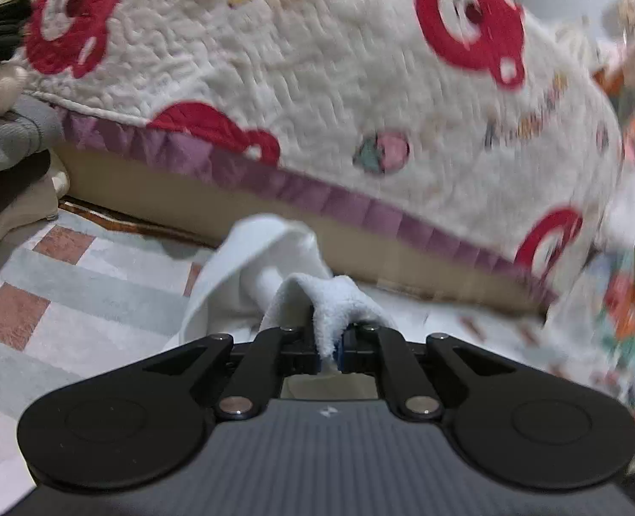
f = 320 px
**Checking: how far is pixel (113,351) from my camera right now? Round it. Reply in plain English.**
Its depth is about 24 cm.

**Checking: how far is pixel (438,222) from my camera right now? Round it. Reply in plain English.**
Its depth is about 47 cm.

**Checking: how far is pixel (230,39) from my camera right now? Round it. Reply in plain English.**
Its depth is about 30 cm.

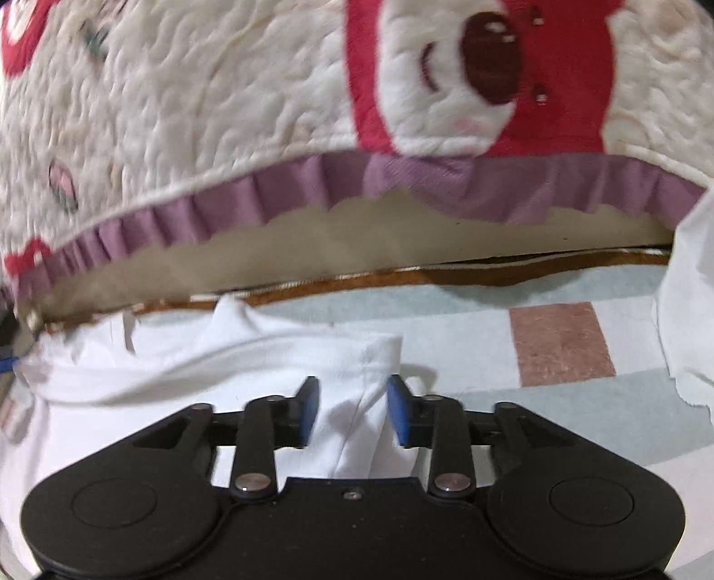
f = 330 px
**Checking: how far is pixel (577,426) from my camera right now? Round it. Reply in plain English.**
Its depth is about 15 cm.

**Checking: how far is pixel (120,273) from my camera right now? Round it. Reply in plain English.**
Its depth is about 35 cm.

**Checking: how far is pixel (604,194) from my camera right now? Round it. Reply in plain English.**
Its depth is about 19 cm.

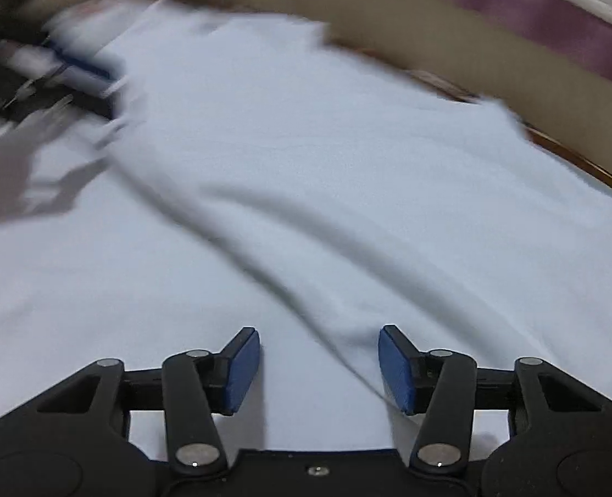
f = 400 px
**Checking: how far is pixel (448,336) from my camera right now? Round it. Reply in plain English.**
Its depth is about 14 cm.

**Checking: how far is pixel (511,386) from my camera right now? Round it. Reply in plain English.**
Its depth is about 8 cm.

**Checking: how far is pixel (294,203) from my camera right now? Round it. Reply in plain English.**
Its depth is about 18 cm.

